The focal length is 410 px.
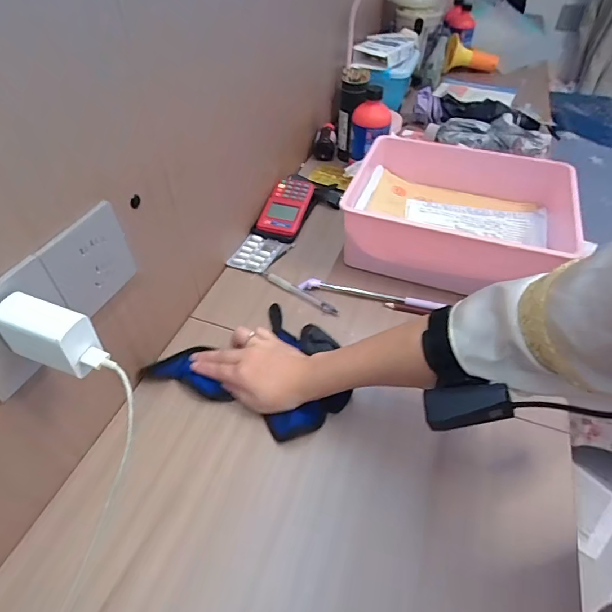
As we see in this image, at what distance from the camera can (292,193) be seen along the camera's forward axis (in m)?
0.740

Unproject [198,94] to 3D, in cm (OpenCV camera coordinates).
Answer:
(-25.6, -50.5, 97.2)

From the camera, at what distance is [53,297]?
0.350 metres

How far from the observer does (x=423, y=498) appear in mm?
419

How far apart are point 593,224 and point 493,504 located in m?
0.995

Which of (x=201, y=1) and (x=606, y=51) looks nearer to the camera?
(x=201, y=1)

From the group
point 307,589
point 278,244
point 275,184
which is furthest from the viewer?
point 275,184

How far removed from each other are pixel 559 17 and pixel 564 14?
0.025 meters

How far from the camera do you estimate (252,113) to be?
1062 millimetres

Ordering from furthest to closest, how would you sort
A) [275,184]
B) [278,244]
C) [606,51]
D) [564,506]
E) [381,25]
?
[606,51] > [381,25] > [275,184] > [278,244] > [564,506]

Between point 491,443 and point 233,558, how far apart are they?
0.945 ft

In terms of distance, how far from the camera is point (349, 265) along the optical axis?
2.118 feet

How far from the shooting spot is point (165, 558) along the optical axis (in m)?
0.369

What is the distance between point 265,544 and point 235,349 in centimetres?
20.8

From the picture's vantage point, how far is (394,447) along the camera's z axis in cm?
46.3

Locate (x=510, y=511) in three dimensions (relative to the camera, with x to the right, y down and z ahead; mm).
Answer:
(195, 196, 403)

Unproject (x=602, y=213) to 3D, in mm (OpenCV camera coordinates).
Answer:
(788, -246, 1103)

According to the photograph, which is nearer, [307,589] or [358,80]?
[307,589]

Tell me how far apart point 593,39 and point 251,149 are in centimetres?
178.9

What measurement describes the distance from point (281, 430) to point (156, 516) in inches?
5.66

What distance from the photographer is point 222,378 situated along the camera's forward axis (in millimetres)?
486

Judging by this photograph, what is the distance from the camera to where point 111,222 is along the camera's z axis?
391 mm
